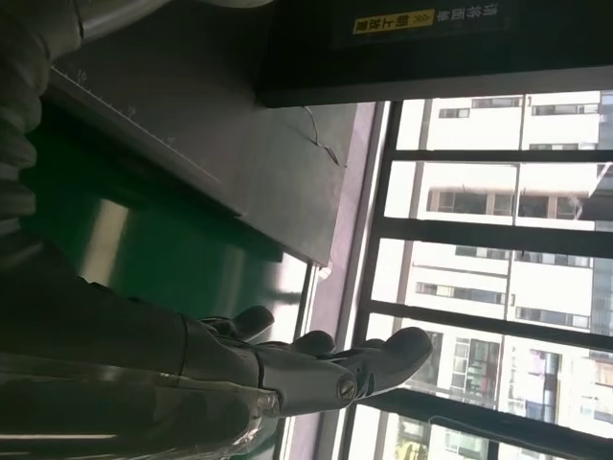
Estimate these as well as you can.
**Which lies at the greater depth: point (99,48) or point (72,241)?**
Point (72,241).

